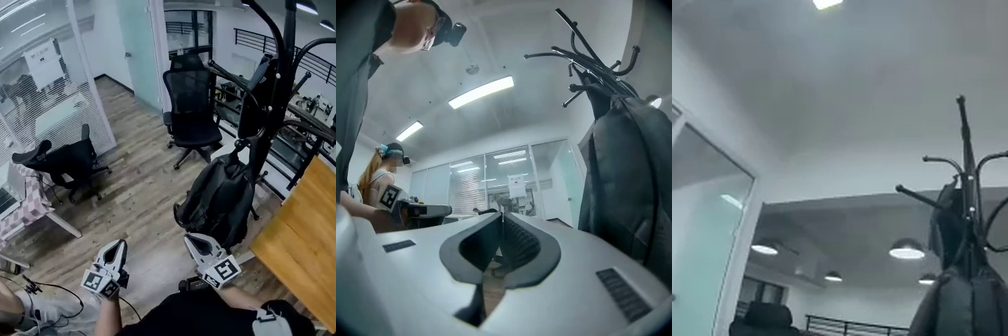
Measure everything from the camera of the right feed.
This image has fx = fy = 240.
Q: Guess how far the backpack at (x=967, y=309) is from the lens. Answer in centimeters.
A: 30.2
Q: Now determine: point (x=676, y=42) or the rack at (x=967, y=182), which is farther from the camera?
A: point (x=676, y=42)
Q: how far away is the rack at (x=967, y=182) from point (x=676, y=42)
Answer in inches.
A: 94.0
